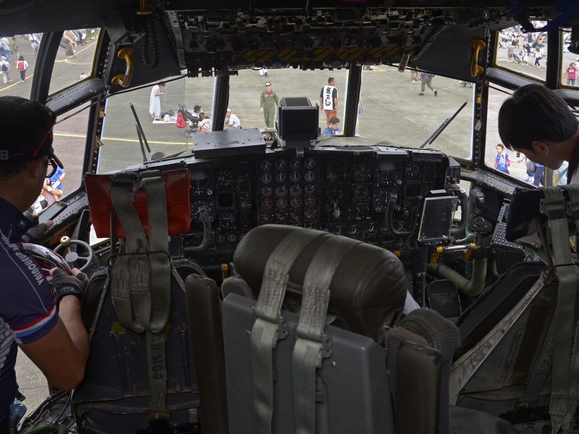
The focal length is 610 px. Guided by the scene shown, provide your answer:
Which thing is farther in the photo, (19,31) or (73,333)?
(19,31)

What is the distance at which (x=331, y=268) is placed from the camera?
3.82 feet

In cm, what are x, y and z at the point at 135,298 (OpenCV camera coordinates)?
(-44, 23, 174)

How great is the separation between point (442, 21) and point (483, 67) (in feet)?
3.70

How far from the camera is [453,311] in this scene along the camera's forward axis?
4.34 m

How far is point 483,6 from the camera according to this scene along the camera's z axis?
10.0ft

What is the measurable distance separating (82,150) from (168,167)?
0.98 meters

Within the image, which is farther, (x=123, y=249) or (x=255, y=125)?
(x=255, y=125)

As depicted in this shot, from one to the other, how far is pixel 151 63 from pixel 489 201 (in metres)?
2.50

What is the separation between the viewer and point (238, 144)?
13.2ft

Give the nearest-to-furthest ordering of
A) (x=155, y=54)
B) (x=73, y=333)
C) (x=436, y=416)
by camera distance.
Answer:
1. (x=436, y=416)
2. (x=73, y=333)
3. (x=155, y=54)

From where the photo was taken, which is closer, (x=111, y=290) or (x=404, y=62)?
(x=111, y=290)

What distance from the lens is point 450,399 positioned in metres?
1.50

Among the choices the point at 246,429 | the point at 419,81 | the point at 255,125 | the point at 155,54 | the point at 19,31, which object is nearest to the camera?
the point at 246,429

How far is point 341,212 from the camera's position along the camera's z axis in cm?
437

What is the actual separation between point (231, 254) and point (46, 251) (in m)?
2.27

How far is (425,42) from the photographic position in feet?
12.8

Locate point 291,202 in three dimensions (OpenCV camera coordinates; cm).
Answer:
(1, -10, 424)

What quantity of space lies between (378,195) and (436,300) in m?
0.87

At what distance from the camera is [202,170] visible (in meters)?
4.02

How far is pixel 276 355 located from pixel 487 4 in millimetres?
2503

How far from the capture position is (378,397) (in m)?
1.11

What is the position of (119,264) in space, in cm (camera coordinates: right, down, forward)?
(-48, 13, 173)
